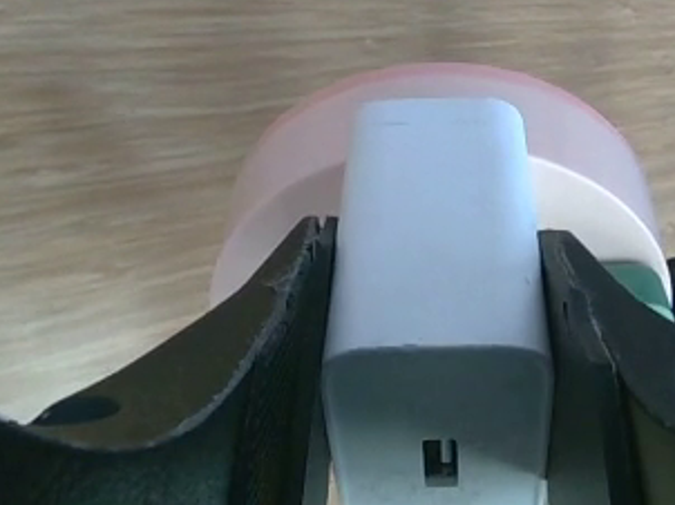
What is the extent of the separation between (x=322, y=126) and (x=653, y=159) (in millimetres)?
351

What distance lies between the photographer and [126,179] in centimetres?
28.8

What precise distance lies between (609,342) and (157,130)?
0.223 meters

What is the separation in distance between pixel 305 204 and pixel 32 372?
0.151 metres

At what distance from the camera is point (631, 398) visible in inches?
3.02

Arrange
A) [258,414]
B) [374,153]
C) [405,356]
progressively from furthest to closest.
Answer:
[374,153]
[405,356]
[258,414]

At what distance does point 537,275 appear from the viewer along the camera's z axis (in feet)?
0.413

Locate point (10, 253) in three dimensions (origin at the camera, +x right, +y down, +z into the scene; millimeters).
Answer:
(-94, -1, 270)

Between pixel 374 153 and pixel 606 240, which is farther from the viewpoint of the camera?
pixel 606 240

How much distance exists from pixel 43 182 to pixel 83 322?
4.5 cm

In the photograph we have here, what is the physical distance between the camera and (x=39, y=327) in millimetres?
279

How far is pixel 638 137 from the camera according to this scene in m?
0.457

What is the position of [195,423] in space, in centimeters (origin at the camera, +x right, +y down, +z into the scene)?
(-1.1, 1.3, 7.2)

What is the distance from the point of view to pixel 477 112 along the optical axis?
0.484 feet

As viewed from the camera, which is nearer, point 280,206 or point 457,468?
point 457,468

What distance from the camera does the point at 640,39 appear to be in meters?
0.450

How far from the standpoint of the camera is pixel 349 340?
0.119m

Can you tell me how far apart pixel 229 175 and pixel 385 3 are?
97 mm

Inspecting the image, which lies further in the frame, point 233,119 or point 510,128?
point 233,119

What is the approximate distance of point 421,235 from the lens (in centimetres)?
13.0

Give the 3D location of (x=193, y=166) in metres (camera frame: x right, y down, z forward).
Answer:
(-0.048, -0.029, 0.302)

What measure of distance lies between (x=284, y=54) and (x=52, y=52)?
0.082 m

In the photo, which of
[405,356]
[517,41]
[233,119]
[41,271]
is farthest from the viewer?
[517,41]
